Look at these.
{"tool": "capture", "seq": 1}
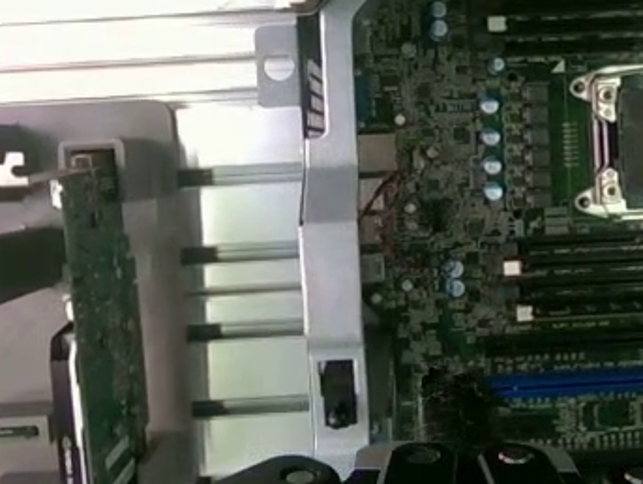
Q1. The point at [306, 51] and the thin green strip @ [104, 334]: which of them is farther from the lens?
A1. The thin green strip @ [104, 334]

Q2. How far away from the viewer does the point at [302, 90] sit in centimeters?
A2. Roughly 22.3 cm

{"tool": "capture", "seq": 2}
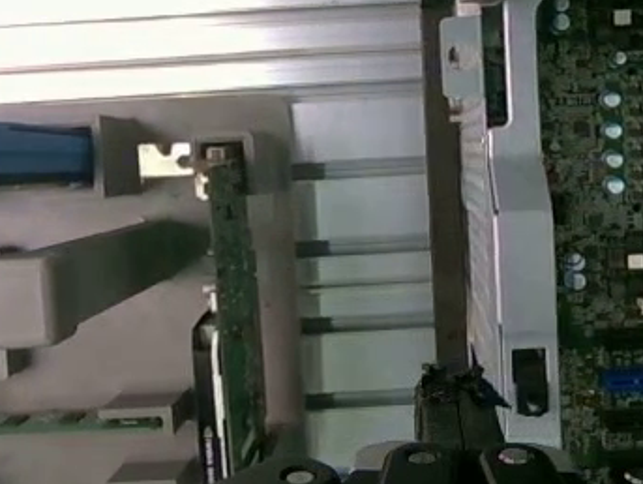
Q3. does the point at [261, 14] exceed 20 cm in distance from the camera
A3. Yes

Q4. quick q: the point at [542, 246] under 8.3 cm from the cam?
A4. No

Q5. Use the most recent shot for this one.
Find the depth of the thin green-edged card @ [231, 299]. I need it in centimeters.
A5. Roughly 32.3 cm

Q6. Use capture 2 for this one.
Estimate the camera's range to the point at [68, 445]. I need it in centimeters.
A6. Roughly 40.6 cm

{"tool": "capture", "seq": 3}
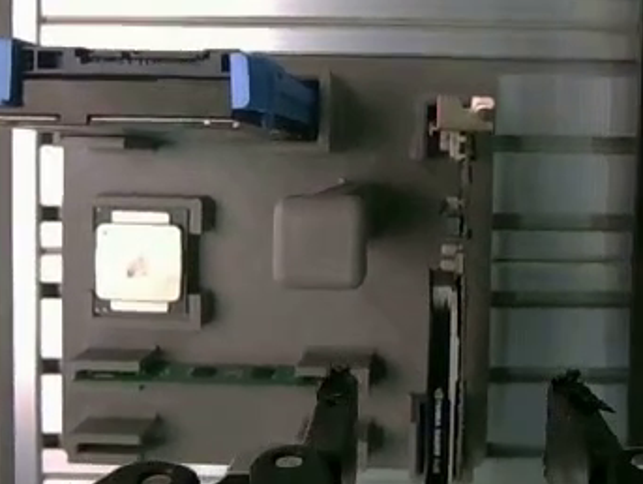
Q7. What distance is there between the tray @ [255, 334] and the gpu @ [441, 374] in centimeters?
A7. Roughly 11.9 cm

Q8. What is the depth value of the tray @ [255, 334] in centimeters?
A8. Roughly 39.0 cm

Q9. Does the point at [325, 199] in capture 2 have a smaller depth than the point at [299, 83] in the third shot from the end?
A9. No

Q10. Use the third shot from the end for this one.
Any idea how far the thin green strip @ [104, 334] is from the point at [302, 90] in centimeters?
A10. Roughly 16.4 cm

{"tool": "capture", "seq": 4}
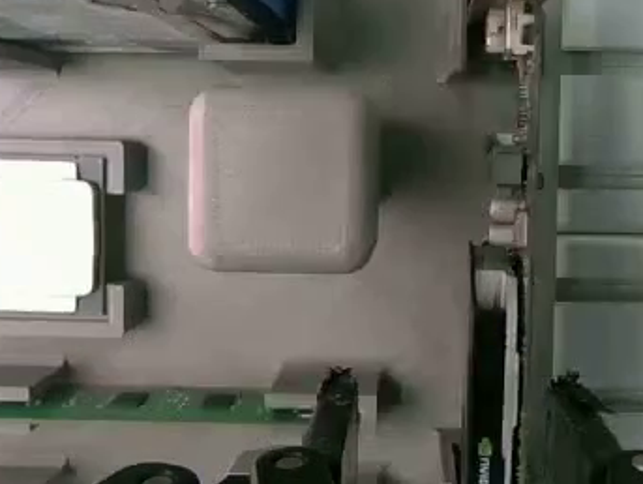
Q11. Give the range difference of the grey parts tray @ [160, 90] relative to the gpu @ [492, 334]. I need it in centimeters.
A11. Roughly 7.6 cm

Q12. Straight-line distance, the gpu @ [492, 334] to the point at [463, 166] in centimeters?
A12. Roughly 8.3 cm

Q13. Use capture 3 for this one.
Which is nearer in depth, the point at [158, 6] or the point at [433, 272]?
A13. The point at [433, 272]

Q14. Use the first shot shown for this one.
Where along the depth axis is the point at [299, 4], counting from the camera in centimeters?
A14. Roughly 21.1 cm

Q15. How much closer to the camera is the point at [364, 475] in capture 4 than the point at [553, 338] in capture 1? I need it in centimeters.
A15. 9.1 cm

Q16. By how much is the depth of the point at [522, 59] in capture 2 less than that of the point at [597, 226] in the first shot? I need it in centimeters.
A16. 13.3 cm

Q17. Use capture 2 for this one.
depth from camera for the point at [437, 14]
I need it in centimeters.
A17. Roughly 34.2 cm

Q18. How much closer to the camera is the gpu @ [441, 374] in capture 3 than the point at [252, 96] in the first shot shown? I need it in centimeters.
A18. 7.4 cm

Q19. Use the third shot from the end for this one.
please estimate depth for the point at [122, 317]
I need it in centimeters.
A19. Roughly 39.8 cm

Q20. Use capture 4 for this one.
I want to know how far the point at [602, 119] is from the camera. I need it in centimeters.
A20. Roughly 24.4 cm

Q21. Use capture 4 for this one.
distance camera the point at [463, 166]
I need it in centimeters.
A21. Roughly 24.8 cm

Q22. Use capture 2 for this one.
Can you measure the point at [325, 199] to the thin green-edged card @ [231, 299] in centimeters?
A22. Roughly 8.4 cm

